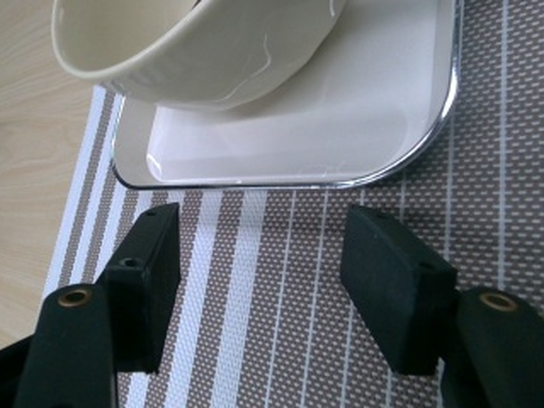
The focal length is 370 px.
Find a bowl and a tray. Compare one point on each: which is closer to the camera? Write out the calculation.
Bowl: at (179, 55), depth ≈ 10.0 cm
Tray: at (344, 123), depth ≈ 13.4 cm
Compare the depths: 10.0 < 13.4
Answer: bowl
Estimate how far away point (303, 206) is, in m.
0.14
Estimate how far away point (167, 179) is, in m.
0.18
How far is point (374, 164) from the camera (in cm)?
12.3
